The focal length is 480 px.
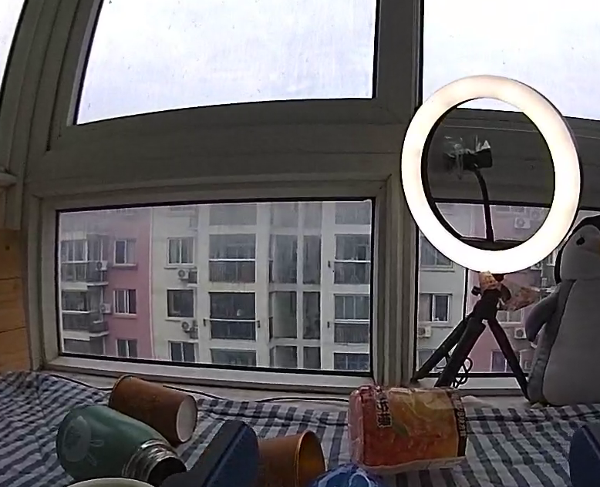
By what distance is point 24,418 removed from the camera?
0.522 m

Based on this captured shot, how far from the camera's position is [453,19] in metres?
0.743

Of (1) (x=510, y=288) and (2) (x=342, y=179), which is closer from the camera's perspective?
(1) (x=510, y=288)

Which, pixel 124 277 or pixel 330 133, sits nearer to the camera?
pixel 330 133

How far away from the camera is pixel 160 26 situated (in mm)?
828

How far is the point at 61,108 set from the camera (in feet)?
2.769

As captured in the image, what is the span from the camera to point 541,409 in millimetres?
520

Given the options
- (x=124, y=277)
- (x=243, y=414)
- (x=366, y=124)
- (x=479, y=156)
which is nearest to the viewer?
(x=243, y=414)

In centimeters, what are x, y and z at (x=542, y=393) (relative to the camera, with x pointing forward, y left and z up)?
(58.3, -33.7, -21.0)

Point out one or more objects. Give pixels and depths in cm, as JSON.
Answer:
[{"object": "orange snack pack", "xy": [410, 428], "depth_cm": 37.6}, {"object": "tripod", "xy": [491, 173], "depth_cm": 64.2}]

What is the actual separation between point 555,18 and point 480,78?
0.369 m

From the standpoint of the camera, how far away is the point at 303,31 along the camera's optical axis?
767mm

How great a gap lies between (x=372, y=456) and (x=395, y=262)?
1.228ft

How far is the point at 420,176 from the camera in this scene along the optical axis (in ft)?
2.102

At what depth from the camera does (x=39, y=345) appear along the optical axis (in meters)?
0.840

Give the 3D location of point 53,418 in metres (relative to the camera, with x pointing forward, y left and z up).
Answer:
(0.526, 0.330, -0.206)

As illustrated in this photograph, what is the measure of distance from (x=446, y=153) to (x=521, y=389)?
1.207ft

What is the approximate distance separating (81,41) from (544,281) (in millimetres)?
985
